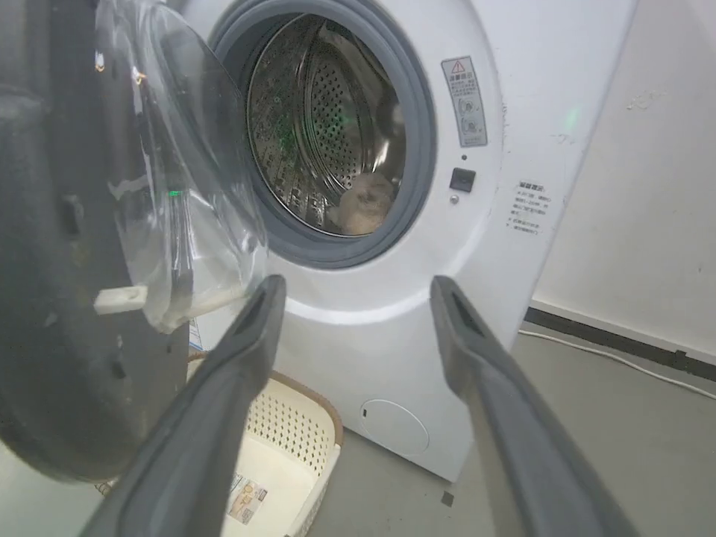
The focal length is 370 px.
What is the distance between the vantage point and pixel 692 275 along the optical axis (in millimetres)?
759

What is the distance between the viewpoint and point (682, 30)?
613 mm

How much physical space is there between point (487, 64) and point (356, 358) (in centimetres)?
39.6

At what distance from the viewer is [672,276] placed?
2.547ft

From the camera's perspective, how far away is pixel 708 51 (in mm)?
608

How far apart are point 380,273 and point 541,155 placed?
0.749 feet

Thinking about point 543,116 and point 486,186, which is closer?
point 543,116

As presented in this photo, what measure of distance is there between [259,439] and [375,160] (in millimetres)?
604

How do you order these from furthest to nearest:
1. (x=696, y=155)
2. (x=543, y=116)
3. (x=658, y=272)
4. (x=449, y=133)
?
(x=658, y=272), (x=696, y=155), (x=449, y=133), (x=543, y=116)

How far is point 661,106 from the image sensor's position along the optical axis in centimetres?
67.0

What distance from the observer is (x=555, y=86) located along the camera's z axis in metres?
0.293

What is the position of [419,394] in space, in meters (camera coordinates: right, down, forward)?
(0.085, 0.176, 0.511)

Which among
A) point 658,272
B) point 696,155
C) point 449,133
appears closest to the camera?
point 449,133

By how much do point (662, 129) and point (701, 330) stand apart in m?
0.451

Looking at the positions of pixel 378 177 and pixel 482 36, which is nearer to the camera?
pixel 482 36

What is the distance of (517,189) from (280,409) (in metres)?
0.468

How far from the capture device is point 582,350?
35.15 inches

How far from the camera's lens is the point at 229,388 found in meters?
0.075

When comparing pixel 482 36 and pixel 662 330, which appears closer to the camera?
pixel 482 36

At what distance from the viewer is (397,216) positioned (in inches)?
16.71

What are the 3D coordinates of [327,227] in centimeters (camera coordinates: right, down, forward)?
(-6.5, -8.7, 76.2)

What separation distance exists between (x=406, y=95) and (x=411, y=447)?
49.8cm

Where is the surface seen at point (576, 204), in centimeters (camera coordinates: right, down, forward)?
(48.0, -14.0, 80.4)
